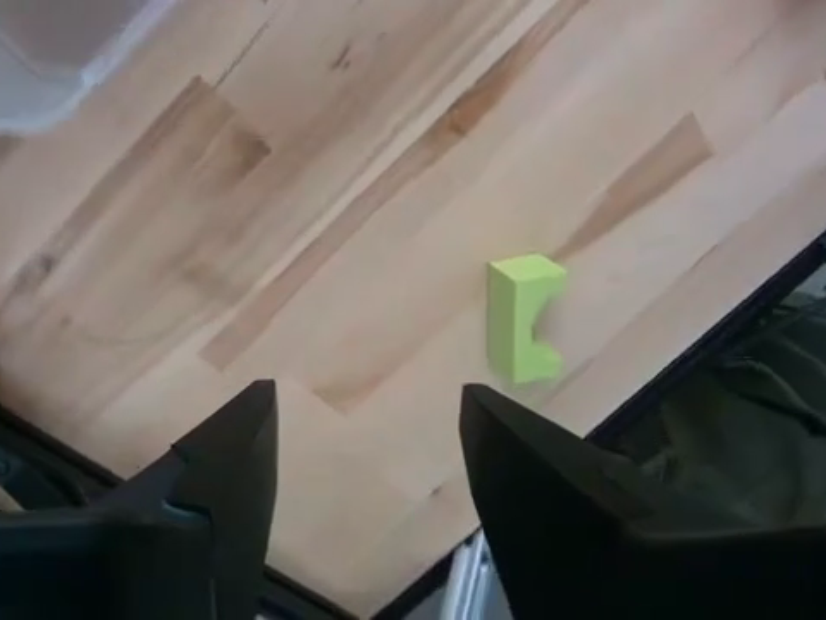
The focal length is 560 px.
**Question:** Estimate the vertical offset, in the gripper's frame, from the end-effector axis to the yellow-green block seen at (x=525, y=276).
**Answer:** Shift 2.2 centimeters down.

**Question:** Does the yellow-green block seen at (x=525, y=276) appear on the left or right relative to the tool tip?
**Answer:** right

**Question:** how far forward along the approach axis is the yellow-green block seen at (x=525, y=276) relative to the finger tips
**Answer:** 17.2 centimeters from the fingertips.

